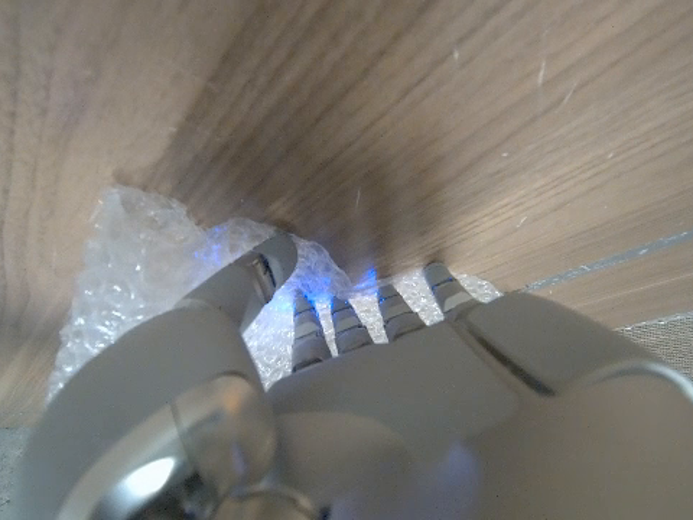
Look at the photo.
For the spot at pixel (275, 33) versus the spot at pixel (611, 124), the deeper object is the spot at pixel (611, 124).
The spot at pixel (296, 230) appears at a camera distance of 11.5 centimeters.
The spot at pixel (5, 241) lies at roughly 9.8 centimeters from the camera.
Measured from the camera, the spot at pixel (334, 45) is 6.7 centimeters away.
